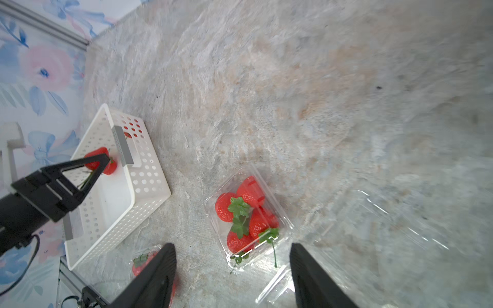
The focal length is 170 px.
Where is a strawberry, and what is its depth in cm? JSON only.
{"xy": [250, 191], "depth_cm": 22.0}
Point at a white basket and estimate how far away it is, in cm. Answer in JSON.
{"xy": [106, 209], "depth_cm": 46.3}
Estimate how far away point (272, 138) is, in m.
0.250
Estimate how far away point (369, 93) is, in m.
0.196
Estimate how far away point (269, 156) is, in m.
0.251
